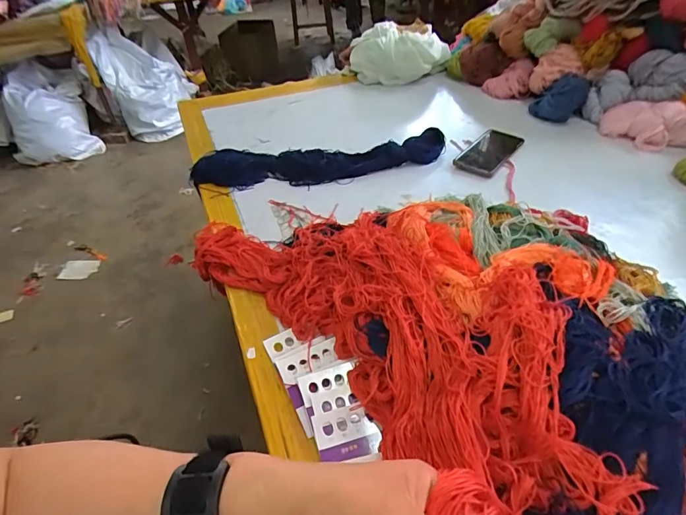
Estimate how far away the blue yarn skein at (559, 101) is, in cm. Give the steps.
Opposite edges: (541, 119), (584, 78)
Real size: about 12.3 cm
Apparent size = sqrt((584 - 541)^2 + (119 - 78)^2) = 59 px
Focal length: about 410 px
Depth = focal length * real size / apparent size = 410 * 12.3 / 59 = 85.5 cm
